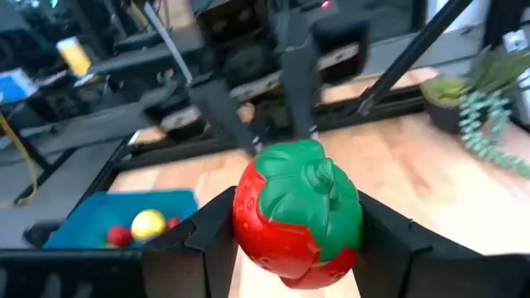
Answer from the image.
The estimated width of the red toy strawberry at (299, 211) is 0.04 m.
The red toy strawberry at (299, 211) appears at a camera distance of 0.07 m.
